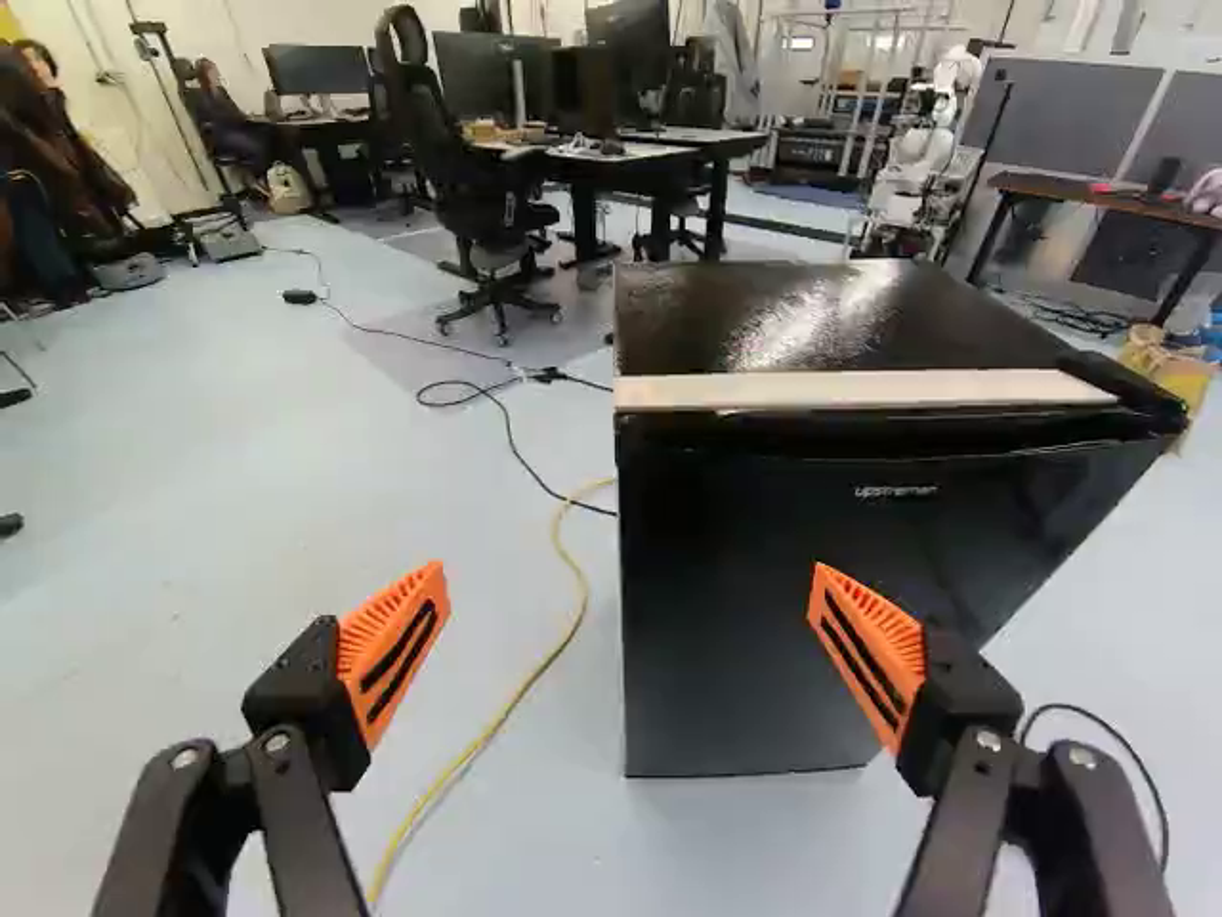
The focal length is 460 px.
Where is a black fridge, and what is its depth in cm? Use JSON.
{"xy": [863, 419], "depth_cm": 35.3}
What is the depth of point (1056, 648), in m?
1.04
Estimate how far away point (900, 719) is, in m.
0.12
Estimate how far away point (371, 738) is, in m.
0.13
